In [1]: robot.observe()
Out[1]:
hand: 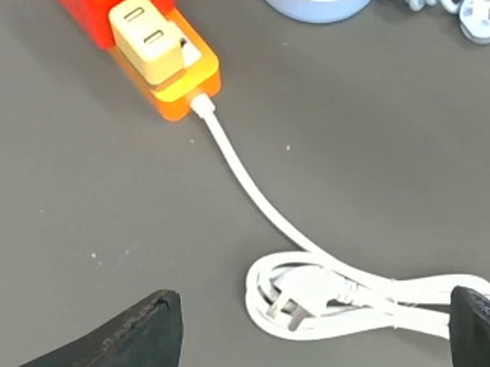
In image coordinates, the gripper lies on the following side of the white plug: left.
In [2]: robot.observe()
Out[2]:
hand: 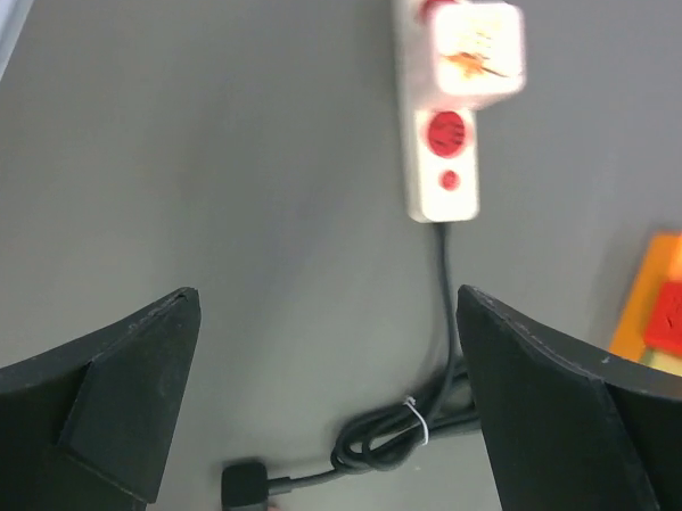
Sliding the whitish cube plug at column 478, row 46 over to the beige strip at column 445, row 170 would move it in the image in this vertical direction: down.
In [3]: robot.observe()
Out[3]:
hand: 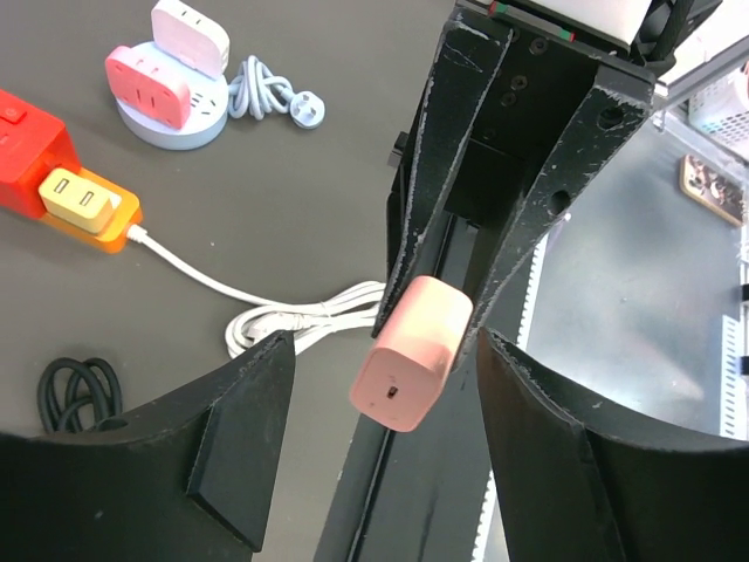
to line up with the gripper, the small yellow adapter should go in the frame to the right.
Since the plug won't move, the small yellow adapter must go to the right in the image to meet it.
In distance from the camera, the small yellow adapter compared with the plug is farther.
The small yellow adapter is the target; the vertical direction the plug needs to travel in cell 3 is up.
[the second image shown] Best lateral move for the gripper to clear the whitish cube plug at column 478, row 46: left.
